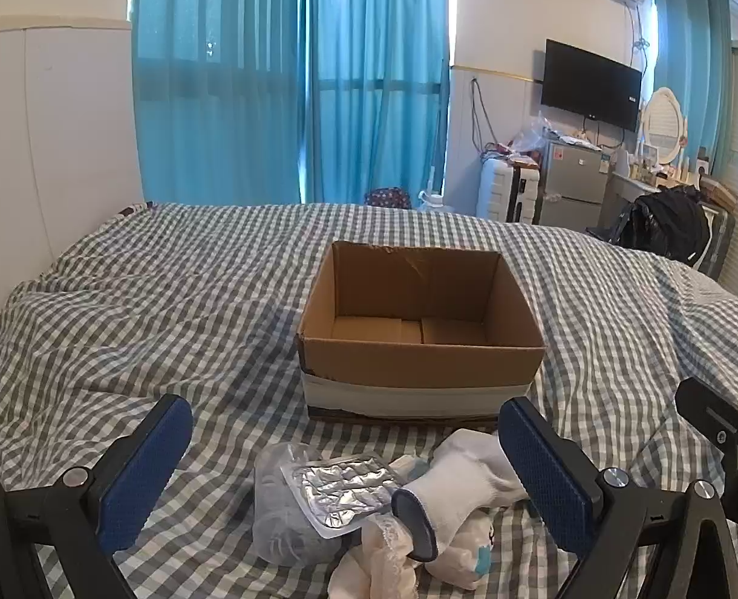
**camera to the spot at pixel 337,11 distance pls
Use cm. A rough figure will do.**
179 centimetres.

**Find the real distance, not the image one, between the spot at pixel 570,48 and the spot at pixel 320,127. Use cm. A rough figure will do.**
167 centimetres.

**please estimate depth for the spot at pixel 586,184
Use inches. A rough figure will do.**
68 inches.

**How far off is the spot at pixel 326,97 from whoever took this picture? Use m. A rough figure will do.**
2.07 metres.

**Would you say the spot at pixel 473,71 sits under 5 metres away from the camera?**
Yep.

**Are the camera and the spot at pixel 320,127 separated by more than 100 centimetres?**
Yep.

